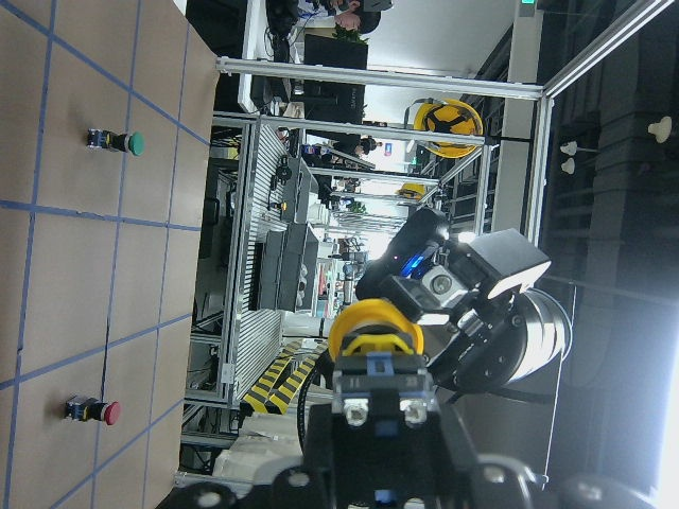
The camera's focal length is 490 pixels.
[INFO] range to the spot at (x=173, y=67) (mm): 1083
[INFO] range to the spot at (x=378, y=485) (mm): 138
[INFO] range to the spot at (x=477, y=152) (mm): 2105
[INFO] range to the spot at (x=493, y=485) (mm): 108
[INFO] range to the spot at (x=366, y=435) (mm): 136
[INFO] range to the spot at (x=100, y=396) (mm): 912
